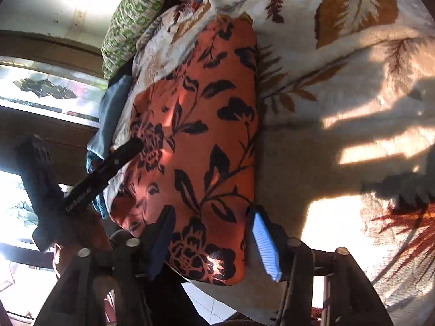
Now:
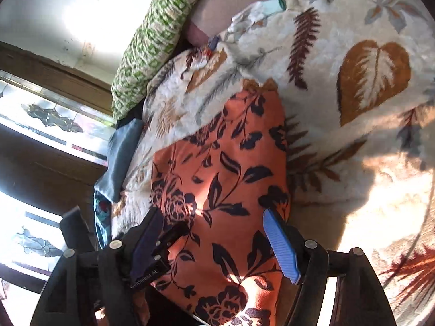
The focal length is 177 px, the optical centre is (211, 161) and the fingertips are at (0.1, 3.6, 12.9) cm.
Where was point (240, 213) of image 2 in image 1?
[200, 130]
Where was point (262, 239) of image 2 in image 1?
[221, 155]
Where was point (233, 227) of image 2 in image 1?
[193, 147]
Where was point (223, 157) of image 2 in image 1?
[185, 81]
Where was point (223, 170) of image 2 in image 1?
[185, 91]
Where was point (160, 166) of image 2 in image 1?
[139, 107]
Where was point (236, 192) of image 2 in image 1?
[196, 109]
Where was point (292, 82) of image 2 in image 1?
[269, 19]
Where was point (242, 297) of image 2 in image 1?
[203, 231]
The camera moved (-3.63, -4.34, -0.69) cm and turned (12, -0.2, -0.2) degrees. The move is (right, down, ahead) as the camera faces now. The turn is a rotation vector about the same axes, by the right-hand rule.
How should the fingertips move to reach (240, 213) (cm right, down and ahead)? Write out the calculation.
Same point in image 1: (200, 130)
Lens distortion: small
With the camera's turn undone = (200, 130) rotated by (-12, 0.2, 0.2) degrees = (201, 167)
Disparity in y = 167 - 213 = -46 px
Pixels from centre = 167 - 161 = 6 px
Depth = (focal length · move down - pixels from centre · move ahead) / disparity = (177 · (-4.34) - 6 · (-0.69)) / (-46) = (-768.18 - (-4.14)) / (-46) = -764.04 / (-46) = 16.6 cm
Right of the camera ≈ 2.9 cm
Down from the camera ≈ 5.1 cm
Offset = (right, down, depth) - fingertips = (2.9, 5.1, 16.6) - (0.1, 3.6, 12.9) = (2.8, 1.5, 3.7) cm
Would closing now pinch that exact spot? no
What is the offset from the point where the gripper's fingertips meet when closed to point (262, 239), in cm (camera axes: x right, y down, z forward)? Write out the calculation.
Same point in image 1: (221, 155)
Lens distortion: too large to triangulate
Estimated depth ≈ 13.4 cm
Right of the camera ≈ 4.3 cm
Down from the camera ≈ 6.6 cm
Offset = (right, down, depth) - fingertips = (4.3, 6.6, 13.4) - (0.1, 3.6, 12.9) = (4.2, 3.0, 0.5) cm
Would closing now pinch that exact spot? no
